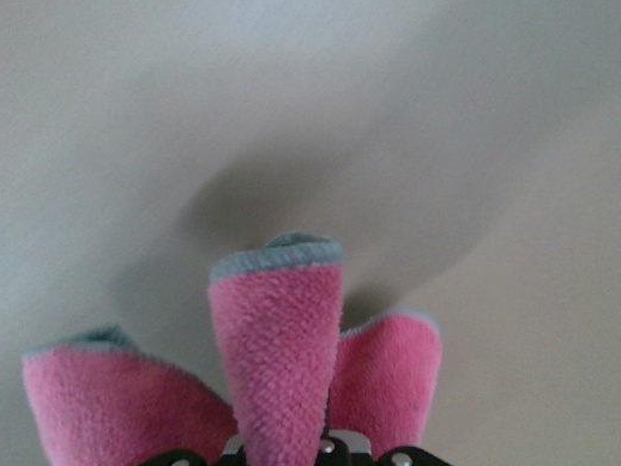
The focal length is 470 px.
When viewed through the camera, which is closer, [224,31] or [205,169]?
[224,31]

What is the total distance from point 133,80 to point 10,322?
14.9 centimetres

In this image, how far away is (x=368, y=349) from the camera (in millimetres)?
191

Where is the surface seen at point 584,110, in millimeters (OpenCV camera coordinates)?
(149, -67, 244)

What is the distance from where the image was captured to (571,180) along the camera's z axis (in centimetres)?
25.7

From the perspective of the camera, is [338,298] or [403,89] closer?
[338,298]

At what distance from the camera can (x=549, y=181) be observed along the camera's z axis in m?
0.256

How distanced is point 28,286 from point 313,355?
0.208 metres

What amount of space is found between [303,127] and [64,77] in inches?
4.46

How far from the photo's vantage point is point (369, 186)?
24.9 cm

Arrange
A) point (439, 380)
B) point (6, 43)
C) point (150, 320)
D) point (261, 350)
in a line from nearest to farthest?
point (261, 350) → point (6, 43) → point (150, 320) → point (439, 380)

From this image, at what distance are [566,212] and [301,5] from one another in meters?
0.186

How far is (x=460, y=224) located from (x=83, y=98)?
0.672 ft

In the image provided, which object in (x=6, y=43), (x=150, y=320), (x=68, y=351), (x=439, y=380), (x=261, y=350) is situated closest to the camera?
(x=261, y=350)

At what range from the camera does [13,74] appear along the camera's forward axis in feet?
0.718

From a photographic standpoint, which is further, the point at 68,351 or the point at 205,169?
the point at 205,169

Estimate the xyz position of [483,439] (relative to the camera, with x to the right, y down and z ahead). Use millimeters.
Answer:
(121, 144, 314)

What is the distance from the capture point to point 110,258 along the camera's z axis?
25.1 centimetres

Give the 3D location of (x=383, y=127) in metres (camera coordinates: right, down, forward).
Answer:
(0.038, -0.055, 0.239)

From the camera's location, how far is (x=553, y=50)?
0.763ft

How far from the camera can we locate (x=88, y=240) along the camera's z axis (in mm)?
247

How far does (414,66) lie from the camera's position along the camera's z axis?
0.756 feet
